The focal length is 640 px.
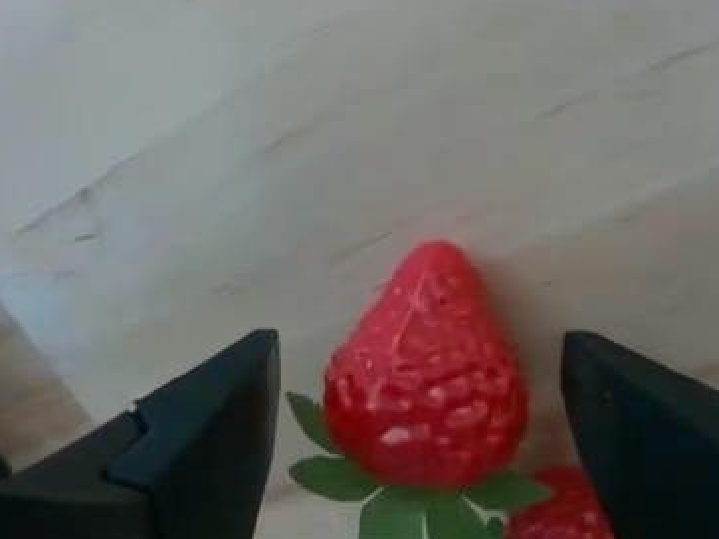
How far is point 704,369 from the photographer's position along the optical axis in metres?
0.102

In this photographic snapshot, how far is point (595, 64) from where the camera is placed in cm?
8.5

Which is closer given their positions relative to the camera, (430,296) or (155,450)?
(155,450)

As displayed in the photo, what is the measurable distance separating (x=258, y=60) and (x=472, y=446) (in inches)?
2.54

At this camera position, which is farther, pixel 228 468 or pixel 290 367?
pixel 290 367

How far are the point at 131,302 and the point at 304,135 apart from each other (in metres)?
0.044

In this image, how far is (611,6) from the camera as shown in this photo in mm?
82

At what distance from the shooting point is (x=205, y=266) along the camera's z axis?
0.353 ft

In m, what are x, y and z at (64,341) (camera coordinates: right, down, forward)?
(-0.055, 0.013, 0.120)

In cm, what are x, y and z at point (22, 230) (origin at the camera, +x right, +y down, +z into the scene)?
(-5.9, -0.7, 11.2)

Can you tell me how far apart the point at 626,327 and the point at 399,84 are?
0.171 feet

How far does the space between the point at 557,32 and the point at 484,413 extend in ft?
0.177

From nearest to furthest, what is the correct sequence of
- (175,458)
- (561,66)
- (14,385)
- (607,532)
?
(175,458)
(561,66)
(607,532)
(14,385)

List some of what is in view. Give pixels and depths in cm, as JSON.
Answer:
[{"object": "seeded red strawberry", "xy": [424, 375], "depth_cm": 9.4}]

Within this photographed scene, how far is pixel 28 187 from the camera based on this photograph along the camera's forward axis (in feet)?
0.355

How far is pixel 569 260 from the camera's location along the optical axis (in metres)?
0.096

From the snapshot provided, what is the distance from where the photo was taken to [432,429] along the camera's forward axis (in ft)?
0.307

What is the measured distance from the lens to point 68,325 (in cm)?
11.8
